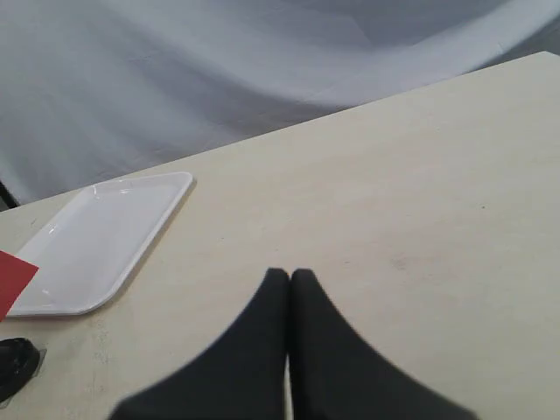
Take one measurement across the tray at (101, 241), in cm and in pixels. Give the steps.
True size ≈ 27.5 cm
Edges: (23, 317), (167, 173)
Apparent size = √((167 − 23)² + (317 − 173)²) = 204 px
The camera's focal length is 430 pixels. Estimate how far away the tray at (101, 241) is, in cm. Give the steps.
Distance = focal length × true size ÷ apparent size = 430 × 27.5 ÷ 204 = 58.0 cm
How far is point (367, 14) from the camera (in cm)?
113.4
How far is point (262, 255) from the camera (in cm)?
44.6
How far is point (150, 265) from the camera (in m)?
0.49
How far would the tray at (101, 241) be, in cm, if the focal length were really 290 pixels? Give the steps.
Distance = focal length × true size ÷ apparent size = 290 × 27.5 ÷ 204 = 39.1 cm
